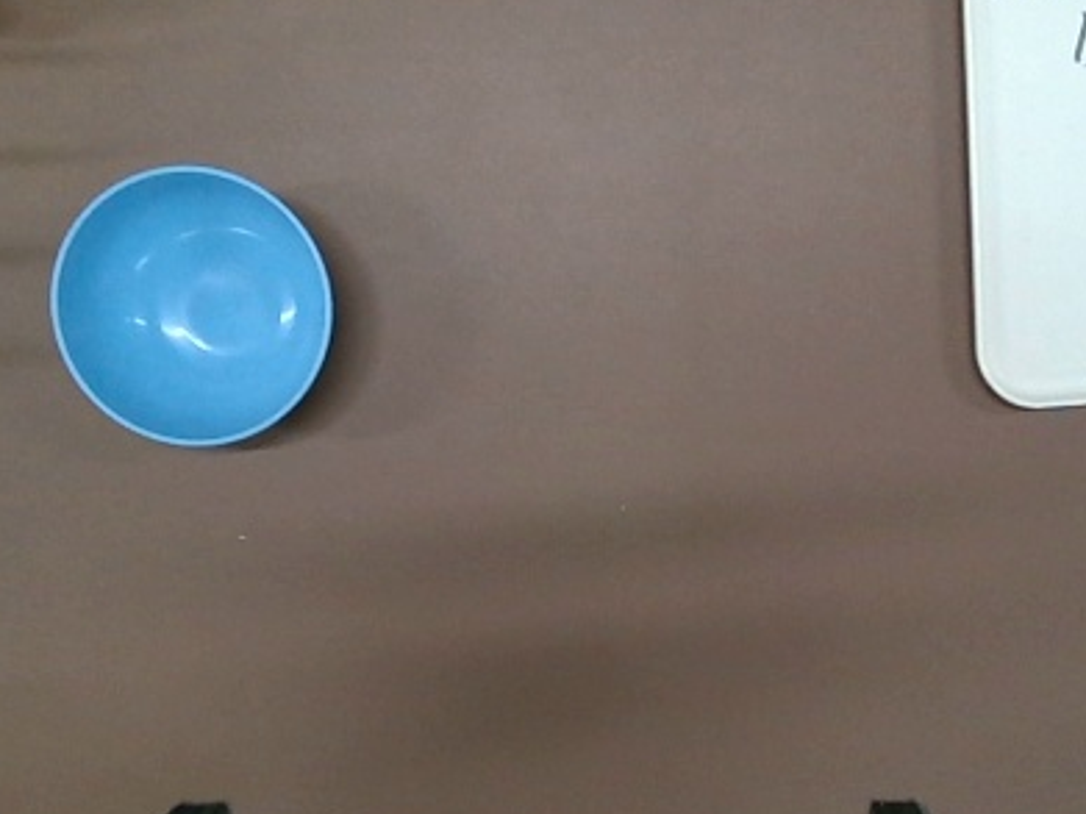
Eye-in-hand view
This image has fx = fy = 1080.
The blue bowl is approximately 0.134 m in width.
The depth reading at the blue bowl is 0.551 m.
